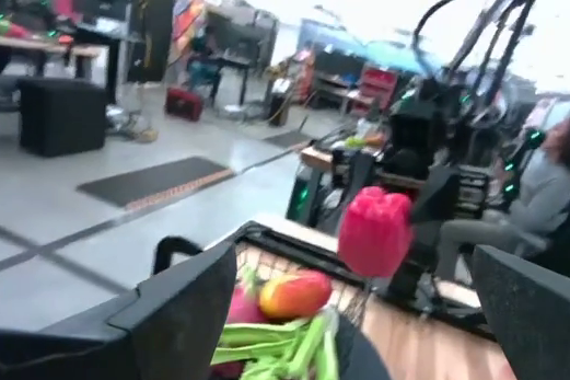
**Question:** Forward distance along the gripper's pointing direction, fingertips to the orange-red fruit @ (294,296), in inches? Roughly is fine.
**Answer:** The approach-axis offset between the TCP and the orange-red fruit @ (294,296) is 12 in.

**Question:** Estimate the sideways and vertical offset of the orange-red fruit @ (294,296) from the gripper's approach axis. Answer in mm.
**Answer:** Aligning the claw with the orange-red fruit @ (294,296) in the tool frame takes 58 mm left and 228 mm down.

